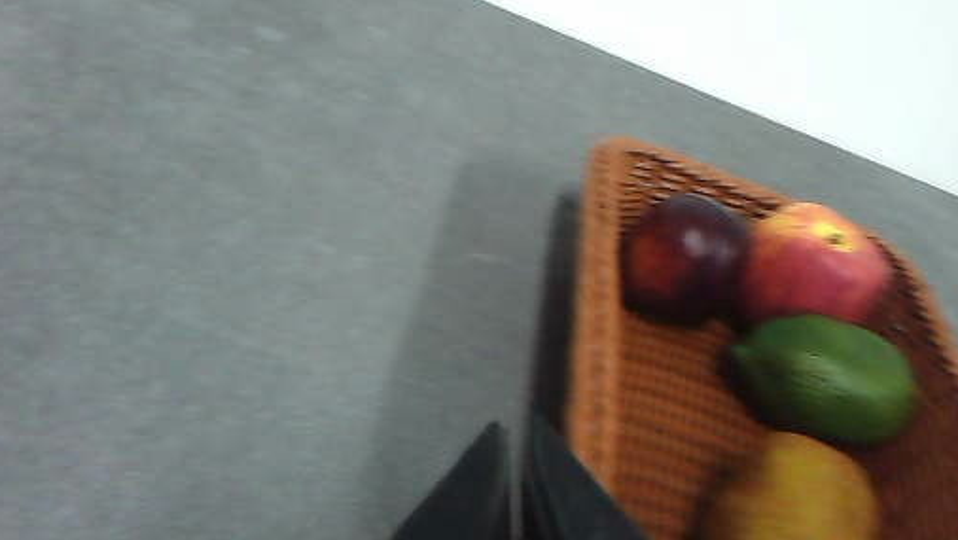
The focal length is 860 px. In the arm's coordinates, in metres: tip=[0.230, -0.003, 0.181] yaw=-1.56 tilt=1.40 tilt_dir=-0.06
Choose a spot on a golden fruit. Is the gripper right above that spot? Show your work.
Golden fruit: pixel (792, 523)
Where the gripper would land: below the picture
Error right in the picture: about 0.137 m
Error up in the picture: about 0.112 m
Picture right, in the arm's axes = (cos(yaw), sin(yaw)) = (cos(-1.56), sin(-1.56)) = (0.011, -1.000)
Picture up, in the arm's axes = (-sin(yaw), cos(yaw)) = (1.000, 0.011)
Move = error right * picture right + error up * picture up = 0.137 * (0.011, -1.000) + 0.112 * (1.000, 0.011) = (0.114, -0.136) m
New position = tip + move = (0.230, -0.003) + (0.114, -0.136) = (0.344, -0.139) m
Length of the move = sqrt(0.114^2 + (-0.136)^2) = 0.177 m
Lined up (within 0.02 m)? 0.177 >= 0.02, so no
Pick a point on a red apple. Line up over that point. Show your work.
Red apple: pixel (815, 266)
Where the gripper would land: below the picture
Error right in the picture: about 0.179 m
Error up in the picture: about 0.253 m
Picture right, in the arm's axes = (cos(yaw), sin(yaw)) = (cos(-1.56), sin(-1.56)) = (0.011, -1.000)
Picture up, in the arm's axes = (-sin(yaw), cos(yaw)) = (1.000, 0.011)
Move = error right * picture right + error up * picture up = 0.179 * (0.011, -1.000) + 0.253 * (1.000, 0.011) = (0.255, -0.176) m
New position = tip + move = (0.230, -0.003) + (0.255, -0.176) = (0.485, -0.179) m
Length of the move = sqrt(0.255^2 + (-0.176)^2) = 0.310 m
Lined up already (within 0.02 m)? 0.310 >= 0.02, so no
